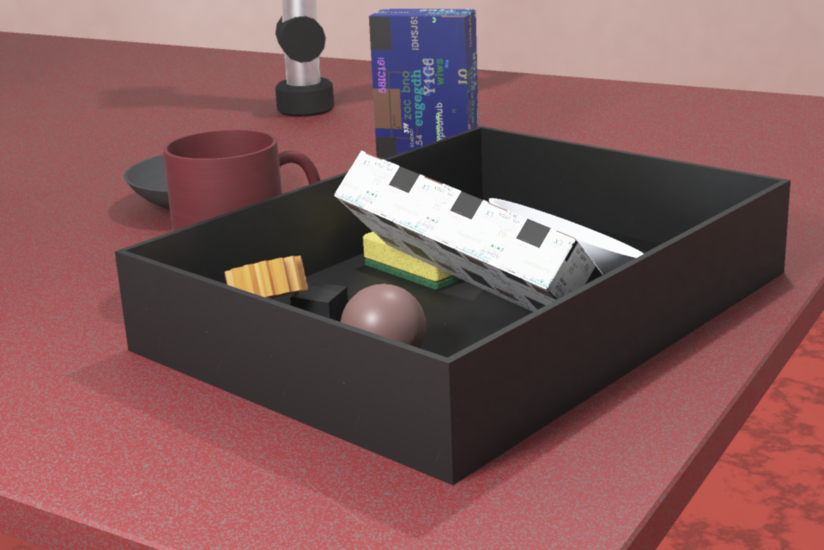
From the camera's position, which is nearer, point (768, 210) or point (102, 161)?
point (768, 210)

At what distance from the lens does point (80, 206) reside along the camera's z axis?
1.204 m

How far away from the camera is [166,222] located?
1149mm

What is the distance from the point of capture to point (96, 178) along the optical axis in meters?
1.293

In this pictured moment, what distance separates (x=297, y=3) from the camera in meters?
1.466

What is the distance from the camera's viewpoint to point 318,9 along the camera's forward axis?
3395 millimetres

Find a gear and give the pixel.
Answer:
(269,278)

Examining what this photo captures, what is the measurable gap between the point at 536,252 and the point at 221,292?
0.203 metres

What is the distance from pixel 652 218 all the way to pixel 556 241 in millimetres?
250

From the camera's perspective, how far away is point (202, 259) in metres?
0.909

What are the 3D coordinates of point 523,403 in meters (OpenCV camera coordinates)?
(0.065, 0.075, 0.728)

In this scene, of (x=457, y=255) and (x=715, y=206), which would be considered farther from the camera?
(x=715, y=206)

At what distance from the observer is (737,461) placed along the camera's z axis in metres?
2.379

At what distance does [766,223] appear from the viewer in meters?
0.925

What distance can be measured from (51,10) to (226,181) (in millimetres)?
2365

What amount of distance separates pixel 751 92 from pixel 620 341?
820 millimetres

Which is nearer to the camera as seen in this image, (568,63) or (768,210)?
(768,210)

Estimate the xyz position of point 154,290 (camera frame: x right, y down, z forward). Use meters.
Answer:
(-0.173, 0.010, 0.836)
